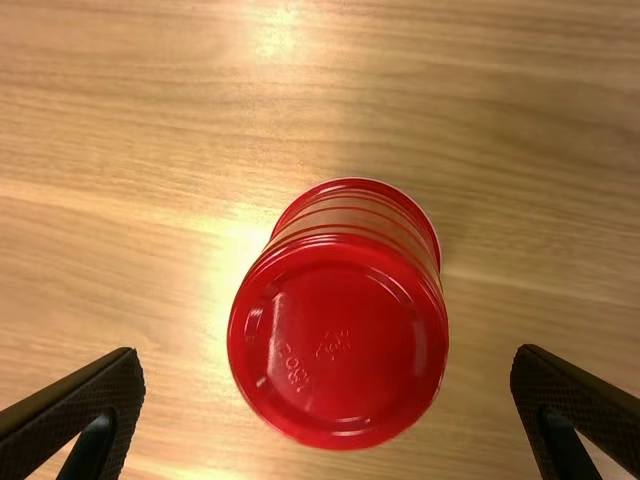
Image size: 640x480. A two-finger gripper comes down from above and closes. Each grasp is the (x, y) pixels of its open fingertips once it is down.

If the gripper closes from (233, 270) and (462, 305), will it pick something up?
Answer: Yes

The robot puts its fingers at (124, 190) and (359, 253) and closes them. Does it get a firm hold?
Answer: No

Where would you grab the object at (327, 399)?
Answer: [[226, 281], [464, 331]]

